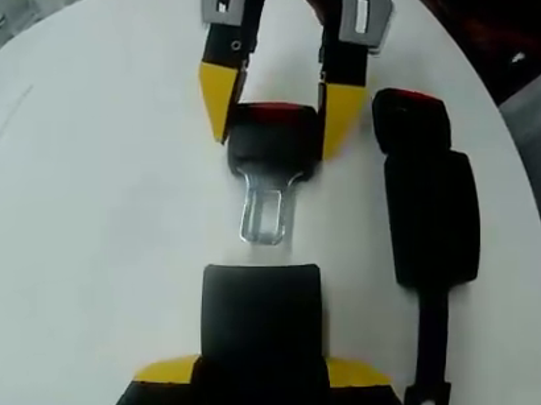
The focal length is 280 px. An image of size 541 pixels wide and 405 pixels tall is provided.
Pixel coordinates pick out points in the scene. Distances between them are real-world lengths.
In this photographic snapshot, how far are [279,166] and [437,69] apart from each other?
219mm

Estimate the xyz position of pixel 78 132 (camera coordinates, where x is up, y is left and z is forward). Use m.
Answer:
(0.062, 0.158, 0.187)

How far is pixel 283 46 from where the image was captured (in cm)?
22.8

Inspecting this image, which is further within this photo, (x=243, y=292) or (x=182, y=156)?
(x=182, y=156)

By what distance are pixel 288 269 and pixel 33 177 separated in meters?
0.215

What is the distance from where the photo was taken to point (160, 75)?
21.3cm

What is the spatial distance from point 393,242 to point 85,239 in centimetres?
18.0

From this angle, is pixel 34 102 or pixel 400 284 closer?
pixel 400 284

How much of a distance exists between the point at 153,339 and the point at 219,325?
4.8cm

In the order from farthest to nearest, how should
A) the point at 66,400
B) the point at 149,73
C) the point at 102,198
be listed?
the point at 149,73 > the point at 102,198 > the point at 66,400

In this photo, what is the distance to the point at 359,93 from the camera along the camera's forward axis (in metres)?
0.134

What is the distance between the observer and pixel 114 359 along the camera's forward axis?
11.4 centimetres

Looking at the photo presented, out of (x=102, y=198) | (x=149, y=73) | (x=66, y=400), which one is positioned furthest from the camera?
(x=149, y=73)

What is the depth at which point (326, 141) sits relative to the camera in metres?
0.155

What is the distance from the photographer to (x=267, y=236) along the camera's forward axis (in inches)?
5.67

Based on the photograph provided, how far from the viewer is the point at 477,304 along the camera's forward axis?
0.414 feet

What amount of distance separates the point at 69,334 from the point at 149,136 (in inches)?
5.55

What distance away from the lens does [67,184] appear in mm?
163

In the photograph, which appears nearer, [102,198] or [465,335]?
[465,335]

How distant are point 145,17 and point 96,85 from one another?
0.483 feet

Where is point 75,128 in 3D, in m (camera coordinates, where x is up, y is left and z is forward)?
(0.067, 0.164, 0.190)

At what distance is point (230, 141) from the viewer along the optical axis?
0.154 meters

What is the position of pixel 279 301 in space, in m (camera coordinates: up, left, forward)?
(-0.039, -0.004, 0.106)
